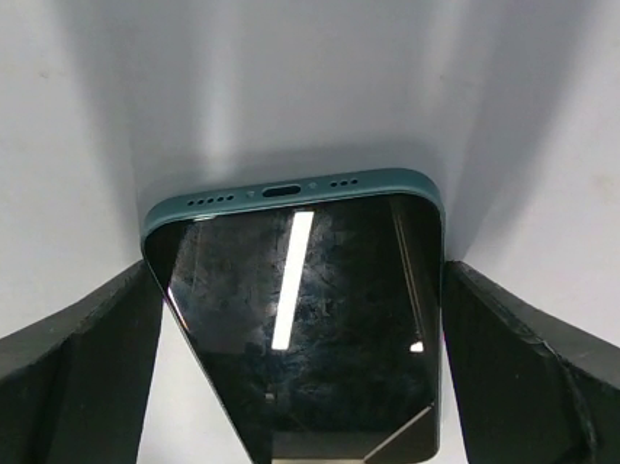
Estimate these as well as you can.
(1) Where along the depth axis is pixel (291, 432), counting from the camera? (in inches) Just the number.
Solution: 7.5
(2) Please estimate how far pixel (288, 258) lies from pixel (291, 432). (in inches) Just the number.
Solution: 3.2
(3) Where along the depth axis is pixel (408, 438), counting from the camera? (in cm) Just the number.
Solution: 19.3
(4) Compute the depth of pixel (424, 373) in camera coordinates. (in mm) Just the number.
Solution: 168
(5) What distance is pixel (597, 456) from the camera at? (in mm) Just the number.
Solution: 69
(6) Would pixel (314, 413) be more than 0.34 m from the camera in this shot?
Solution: Nope
